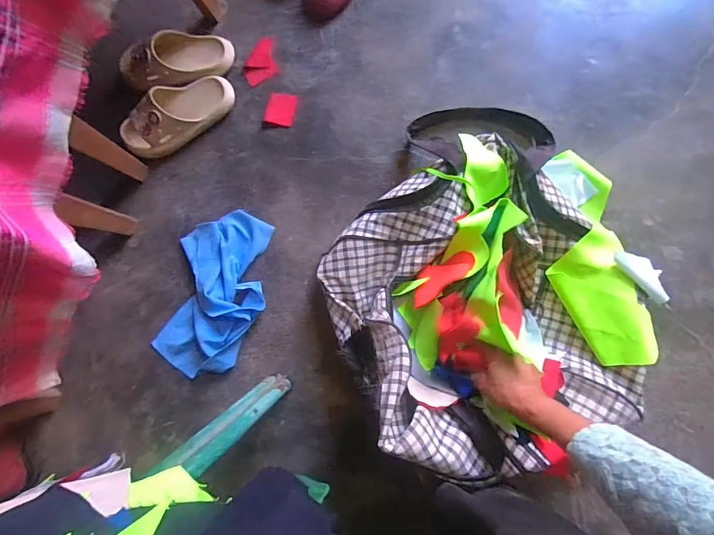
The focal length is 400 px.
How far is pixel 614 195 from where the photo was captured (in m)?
0.638

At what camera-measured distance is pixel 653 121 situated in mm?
654

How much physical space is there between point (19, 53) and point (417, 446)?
592mm

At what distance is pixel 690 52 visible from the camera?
25.95 inches

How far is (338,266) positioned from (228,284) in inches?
8.14

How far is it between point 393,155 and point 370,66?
0.580 feet

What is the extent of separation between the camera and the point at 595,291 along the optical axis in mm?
586

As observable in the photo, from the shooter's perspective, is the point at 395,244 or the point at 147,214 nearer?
the point at 395,244

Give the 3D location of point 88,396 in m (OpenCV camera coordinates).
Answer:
(-0.479, 0.230, 0.708)

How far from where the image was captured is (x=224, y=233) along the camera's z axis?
704 millimetres

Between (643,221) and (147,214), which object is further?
(147,214)

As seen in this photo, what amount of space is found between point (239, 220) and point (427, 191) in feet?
1.104

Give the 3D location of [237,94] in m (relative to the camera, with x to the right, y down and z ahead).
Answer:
(-0.225, -0.327, 0.747)

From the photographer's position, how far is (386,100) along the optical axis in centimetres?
71.0

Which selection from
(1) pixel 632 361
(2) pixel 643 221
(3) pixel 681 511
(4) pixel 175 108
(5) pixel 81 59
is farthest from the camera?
(4) pixel 175 108

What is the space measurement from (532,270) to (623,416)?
23.0 centimetres

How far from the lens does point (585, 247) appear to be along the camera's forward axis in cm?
58.7

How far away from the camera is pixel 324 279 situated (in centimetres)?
62.3

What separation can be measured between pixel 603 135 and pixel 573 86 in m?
0.099

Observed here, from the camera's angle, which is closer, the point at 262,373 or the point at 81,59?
the point at 81,59

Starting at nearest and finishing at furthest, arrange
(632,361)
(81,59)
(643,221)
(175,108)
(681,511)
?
(681,511)
(81,59)
(632,361)
(643,221)
(175,108)

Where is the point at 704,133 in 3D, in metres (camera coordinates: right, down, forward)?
(0.564, -0.218, 0.642)

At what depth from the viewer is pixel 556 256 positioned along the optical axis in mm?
603
